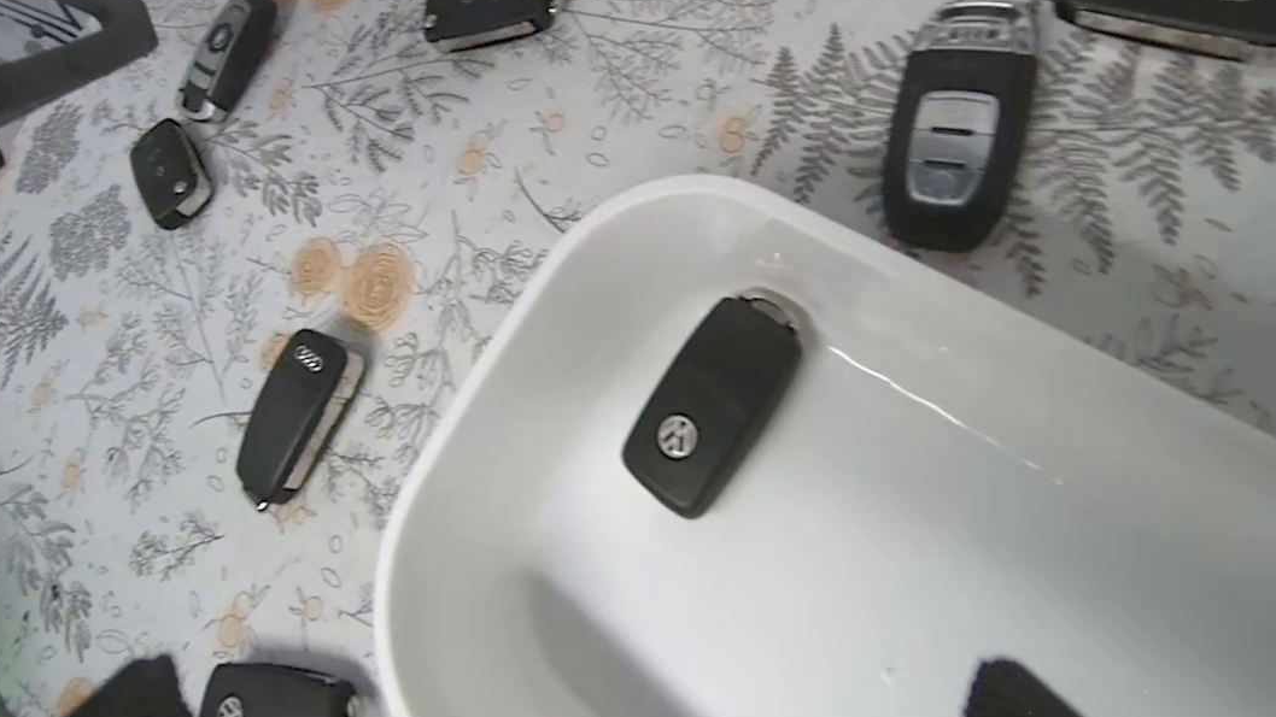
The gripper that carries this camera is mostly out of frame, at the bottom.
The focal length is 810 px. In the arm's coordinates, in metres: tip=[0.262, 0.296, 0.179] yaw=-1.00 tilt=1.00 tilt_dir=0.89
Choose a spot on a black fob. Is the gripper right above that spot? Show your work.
Black fob: at (714, 401)
Where the gripper would land: (826, 695)
Offset right in the picture ~ -0.021 m
Offset up in the picture ~ 0.075 m
Picture right, in the arm's axes = (cos(yaw), sin(yaw)) = (cos(-1.00), sin(-1.00)) = (0.540, -0.841)
Picture up, in the arm's axes = (-sin(yaw), cos(yaw)) = (0.841, 0.540)
Move = offset right * picture right + offset up * picture up = -0.021 * (0.540, -0.841) + 0.075 * (0.841, 0.540) = (0.052, 0.058) m
New position = tip + move = (0.262, 0.296) + (0.052, 0.058) = (0.314, 0.354) m
Distance to move = sqrt(0.052**2 + 0.058**2) = 0.078 m
Lined up (within 0.02 m)? 0.078 >= 0.02, so no
